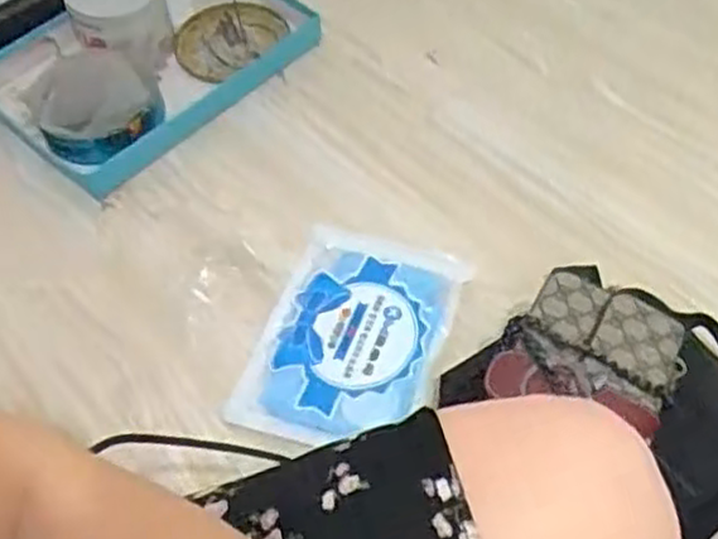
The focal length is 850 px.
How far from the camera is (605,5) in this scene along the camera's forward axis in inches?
44.46

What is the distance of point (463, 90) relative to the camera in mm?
992

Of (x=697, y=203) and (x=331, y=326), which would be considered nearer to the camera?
(x=331, y=326)

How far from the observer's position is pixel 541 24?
1.133m

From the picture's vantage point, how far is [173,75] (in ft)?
3.635

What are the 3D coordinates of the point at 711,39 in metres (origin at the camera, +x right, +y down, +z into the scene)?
(0.498, -0.324, 1.138)

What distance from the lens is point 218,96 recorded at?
1017mm

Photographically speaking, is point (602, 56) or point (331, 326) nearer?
point (331, 326)

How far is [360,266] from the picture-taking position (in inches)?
33.36

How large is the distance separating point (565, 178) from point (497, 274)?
0.660 ft

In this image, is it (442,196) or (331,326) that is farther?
(442,196)

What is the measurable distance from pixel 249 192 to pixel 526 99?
33.6cm

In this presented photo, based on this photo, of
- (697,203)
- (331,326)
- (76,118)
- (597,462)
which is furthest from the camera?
(76,118)

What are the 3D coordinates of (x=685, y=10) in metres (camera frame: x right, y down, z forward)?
(0.456, -0.360, 1.122)

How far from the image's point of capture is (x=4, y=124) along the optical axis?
41.32 inches

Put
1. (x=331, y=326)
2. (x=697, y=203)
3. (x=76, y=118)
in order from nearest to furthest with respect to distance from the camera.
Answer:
(x=331, y=326), (x=697, y=203), (x=76, y=118)

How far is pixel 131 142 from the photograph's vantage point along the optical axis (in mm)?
963

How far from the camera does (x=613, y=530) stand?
0.283 metres

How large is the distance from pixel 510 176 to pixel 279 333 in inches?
13.03

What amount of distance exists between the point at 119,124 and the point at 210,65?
0.510 ft

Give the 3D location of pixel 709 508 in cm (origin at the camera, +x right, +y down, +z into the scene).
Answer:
(28.2, 19.2, 67.5)

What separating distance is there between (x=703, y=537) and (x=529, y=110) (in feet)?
1.635

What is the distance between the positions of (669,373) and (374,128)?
45.5 cm
